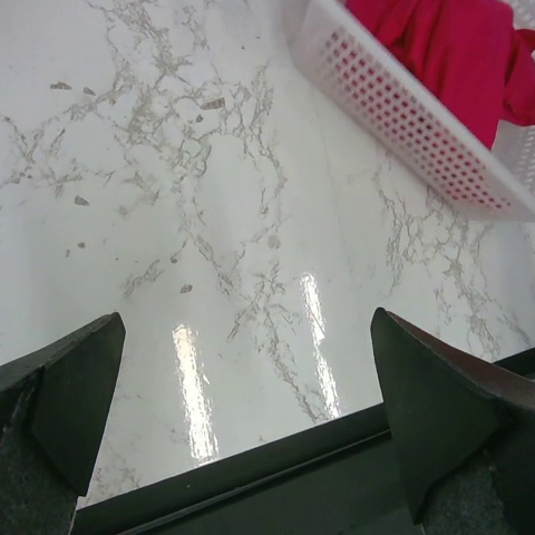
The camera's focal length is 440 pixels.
**Which way should the end effector shift to line up with the red cloth near (463, 49), left or right?**
Right.

**how far ahead along the gripper direction is the red cloth near (463, 49)
Use cm. A rough figure will do.**
Around 34cm.

